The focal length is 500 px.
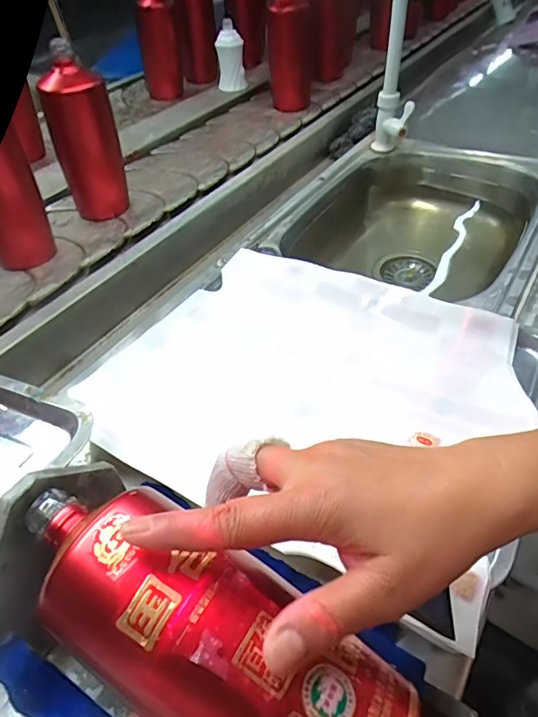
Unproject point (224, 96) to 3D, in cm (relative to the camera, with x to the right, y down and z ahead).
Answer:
(-10.0, -58.7, 112.3)

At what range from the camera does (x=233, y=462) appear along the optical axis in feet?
0.849

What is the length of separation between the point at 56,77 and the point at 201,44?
0.691 metres

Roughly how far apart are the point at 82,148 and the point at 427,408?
1.788 ft

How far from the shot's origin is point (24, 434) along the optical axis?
15.77 inches

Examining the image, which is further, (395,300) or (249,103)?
(249,103)

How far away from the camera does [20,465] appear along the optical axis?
1.238 feet

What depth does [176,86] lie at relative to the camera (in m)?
1.132

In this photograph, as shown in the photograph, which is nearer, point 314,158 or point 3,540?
point 3,540

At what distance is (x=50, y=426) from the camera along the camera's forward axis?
40.2cm

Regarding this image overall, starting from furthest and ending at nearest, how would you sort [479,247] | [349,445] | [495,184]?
[495,184] > [479,247] > [349,445]

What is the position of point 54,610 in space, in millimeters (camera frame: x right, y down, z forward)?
(-99, 117, 232)

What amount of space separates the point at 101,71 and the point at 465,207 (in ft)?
3.301

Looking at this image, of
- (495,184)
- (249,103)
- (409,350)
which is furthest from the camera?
(249,103)

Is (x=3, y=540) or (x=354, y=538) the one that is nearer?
(x=354, y=538)

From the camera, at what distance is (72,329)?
0.572 metres

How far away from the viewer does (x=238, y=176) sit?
813mm

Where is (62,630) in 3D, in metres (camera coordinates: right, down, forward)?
(-0.094, 0.125, 0.229)

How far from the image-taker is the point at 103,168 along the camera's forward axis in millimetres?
676

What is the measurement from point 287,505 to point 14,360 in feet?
1.331

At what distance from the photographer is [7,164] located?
1.899ft

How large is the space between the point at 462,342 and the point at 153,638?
0.392 m

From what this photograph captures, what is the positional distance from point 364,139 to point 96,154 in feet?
1.675
